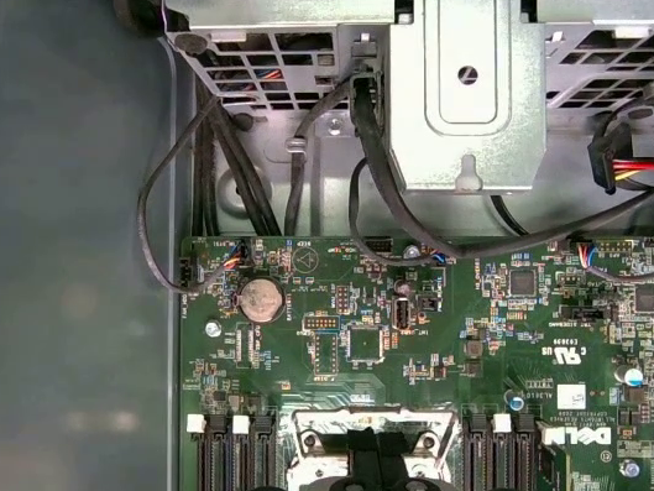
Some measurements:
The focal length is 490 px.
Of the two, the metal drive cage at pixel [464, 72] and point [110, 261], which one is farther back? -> That would be point [110, 261].
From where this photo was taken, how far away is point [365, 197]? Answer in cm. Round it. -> About 25 centimeters from the camera.
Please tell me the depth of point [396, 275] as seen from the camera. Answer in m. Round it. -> Estimated at 0.23 meters.
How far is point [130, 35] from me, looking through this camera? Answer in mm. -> Estimated at 189 millimeters.
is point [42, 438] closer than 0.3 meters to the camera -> yes
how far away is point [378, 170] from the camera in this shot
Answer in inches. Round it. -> 6 inches or so.
